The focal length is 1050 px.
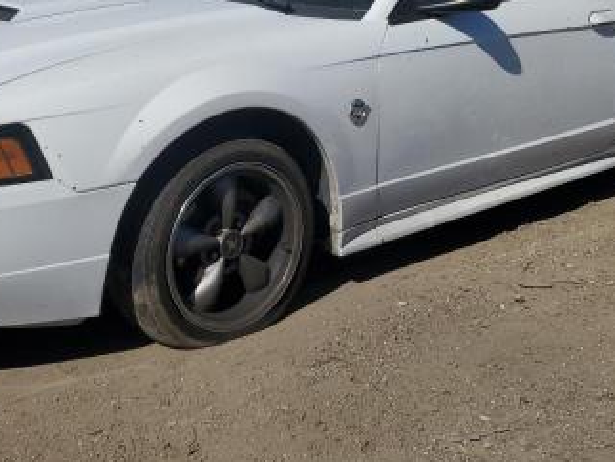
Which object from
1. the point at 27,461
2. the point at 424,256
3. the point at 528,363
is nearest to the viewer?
the point at 27,461

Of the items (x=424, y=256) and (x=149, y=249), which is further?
(x=424, y=256)

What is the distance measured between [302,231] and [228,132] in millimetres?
478

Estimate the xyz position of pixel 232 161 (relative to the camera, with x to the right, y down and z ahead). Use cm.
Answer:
(-24, -22, 331)

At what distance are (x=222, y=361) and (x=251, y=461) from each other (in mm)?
570

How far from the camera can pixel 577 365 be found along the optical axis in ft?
11.3

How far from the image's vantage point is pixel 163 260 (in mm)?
3225

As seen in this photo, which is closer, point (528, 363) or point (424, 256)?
point (528, 363)

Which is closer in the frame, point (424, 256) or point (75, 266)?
point (75, 266)

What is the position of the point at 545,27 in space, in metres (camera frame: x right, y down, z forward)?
(0.96, -0.82, 4.24)

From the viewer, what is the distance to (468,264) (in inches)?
167

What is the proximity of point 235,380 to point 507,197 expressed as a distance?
1.58 metres

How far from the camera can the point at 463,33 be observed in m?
3.90

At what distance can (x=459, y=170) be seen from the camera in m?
4.05

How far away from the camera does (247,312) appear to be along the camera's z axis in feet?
11.6

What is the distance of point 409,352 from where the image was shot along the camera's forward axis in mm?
3469

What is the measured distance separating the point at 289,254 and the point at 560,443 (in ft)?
3.63

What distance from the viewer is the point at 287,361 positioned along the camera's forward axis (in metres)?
3.39

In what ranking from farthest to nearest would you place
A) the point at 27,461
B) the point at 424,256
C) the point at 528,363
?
the point at 424,256
the point at 528,363
the point at 27,461

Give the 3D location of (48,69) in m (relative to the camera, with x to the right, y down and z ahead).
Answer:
(-0.77, -0.48, 3.06)

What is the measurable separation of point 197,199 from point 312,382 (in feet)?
2.20

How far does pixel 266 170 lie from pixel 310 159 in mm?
246

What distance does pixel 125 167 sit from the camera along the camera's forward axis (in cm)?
305
